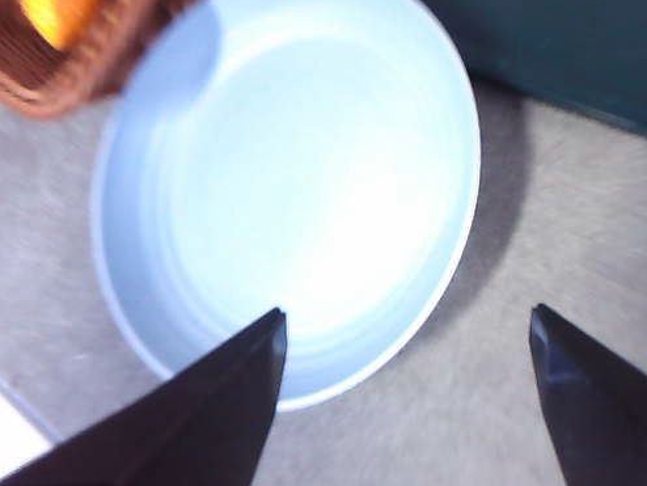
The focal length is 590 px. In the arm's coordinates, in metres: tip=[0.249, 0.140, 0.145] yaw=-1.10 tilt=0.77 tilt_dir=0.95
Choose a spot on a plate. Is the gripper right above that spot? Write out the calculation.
Plate: pixel (291, 170)
Spot straight below the gripper: (534, 343)
Error right in the image ≈ -0.112 m
Error up in the image ≈ 0.080 m
Image right, in the arm's axes = (cos(yaw), sin(yaw)) = (cos(-1.10), sin(-1.10)) = (0.454, -0.891)
Image up, in the arm's axes = (-sin(yaw), cos(yaw)) = (0.891, 0.454)
Move = error right · image right + error up · image up = -0.112 · (0.454, -0.891) + 0.080 · (0.891, 0.454) = (0.020, 0.136) m
Goal = tip + move = (0.249, 0.140) + (0.020, 0.136) = (0.269, 0.276) m
Distance to move = √(0.020² + 0.136²) = 0.137 m
Lined up (within 0.02 m)? 0.137 ≥ 0.02, so no
